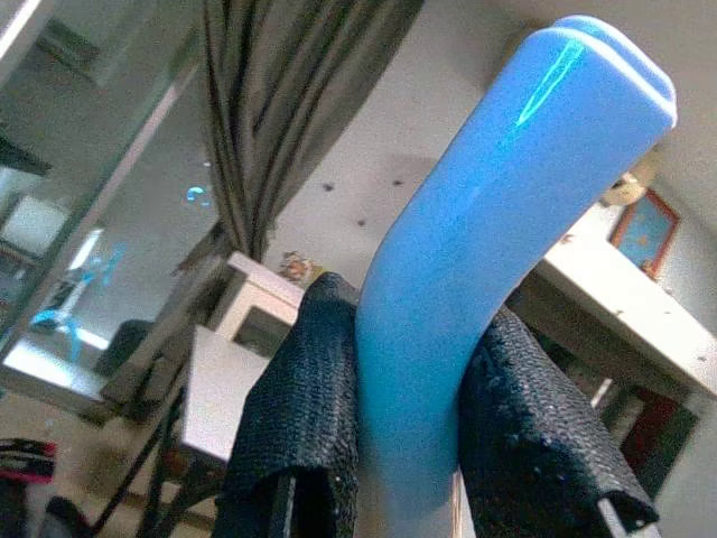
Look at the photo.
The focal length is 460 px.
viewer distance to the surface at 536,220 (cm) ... 6.8
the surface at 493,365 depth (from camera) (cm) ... 6.8
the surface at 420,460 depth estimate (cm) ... 7.6
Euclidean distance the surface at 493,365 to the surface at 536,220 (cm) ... 2.3
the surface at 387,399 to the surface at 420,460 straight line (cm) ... 1.3
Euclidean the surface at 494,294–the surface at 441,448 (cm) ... 2.8
